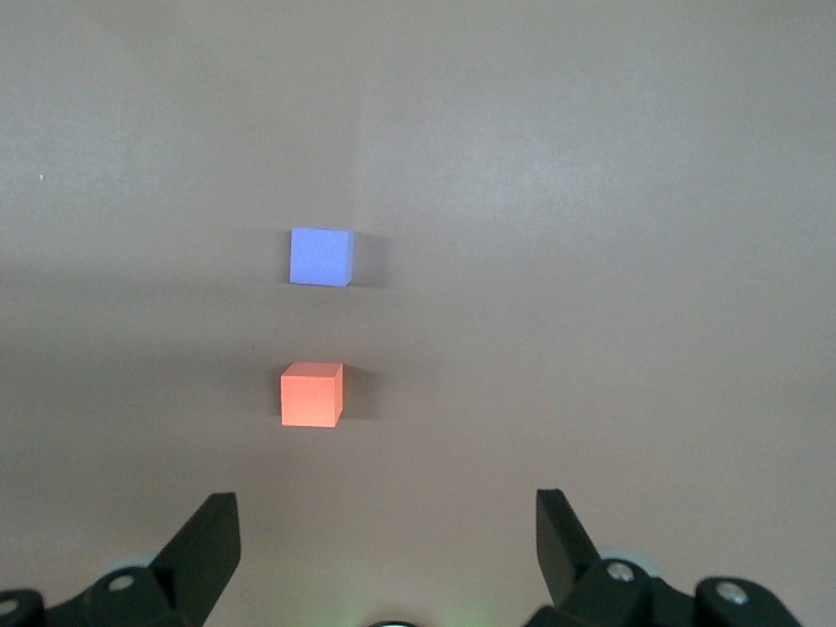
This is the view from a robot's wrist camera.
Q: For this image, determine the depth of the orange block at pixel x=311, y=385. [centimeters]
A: 58.1 cm
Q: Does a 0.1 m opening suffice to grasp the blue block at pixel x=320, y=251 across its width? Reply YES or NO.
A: YES
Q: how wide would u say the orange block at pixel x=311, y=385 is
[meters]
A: 0.070 m
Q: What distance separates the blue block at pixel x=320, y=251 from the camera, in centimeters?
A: 55.2 cm
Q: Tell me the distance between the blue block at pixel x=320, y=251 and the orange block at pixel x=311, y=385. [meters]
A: 0.155 m
